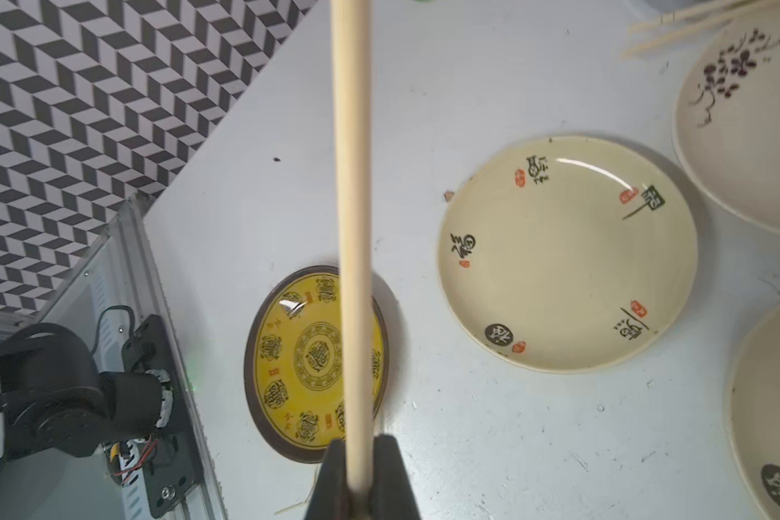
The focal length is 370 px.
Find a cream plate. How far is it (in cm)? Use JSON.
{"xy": [569, 238], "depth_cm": 26.0}
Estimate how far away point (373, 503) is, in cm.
7.4
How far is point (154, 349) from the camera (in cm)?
42.9
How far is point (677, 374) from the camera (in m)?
0.216
